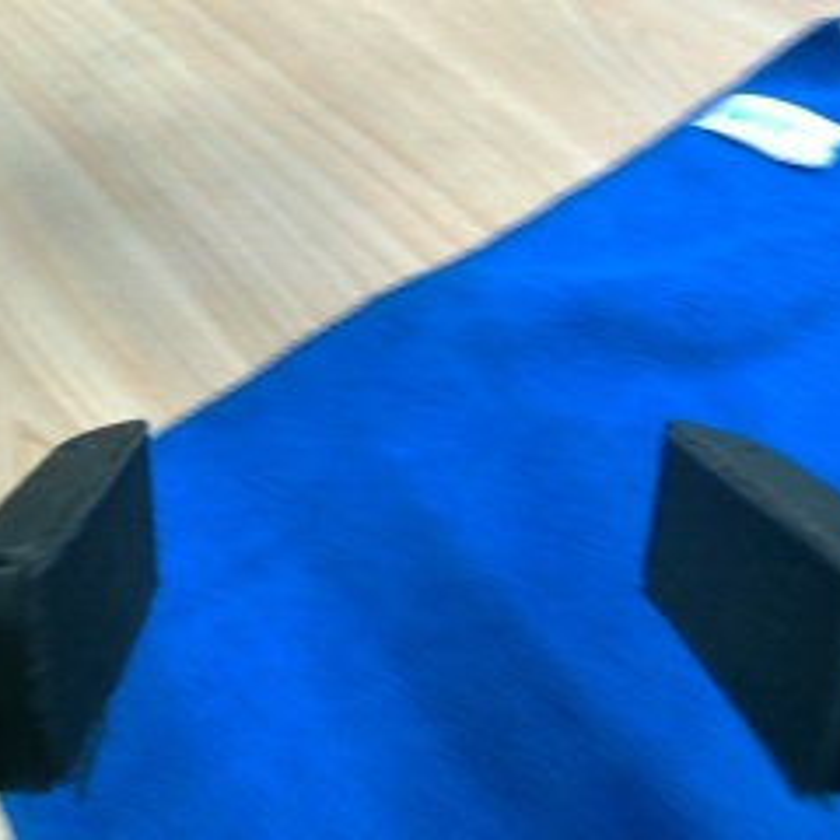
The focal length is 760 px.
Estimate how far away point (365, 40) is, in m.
0.263
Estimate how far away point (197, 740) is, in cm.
14.4
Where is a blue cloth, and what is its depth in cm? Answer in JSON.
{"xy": [414, 673], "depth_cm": 14.7}
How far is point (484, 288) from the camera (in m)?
0.196
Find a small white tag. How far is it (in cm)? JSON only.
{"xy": [799, 138], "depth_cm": 21.8}
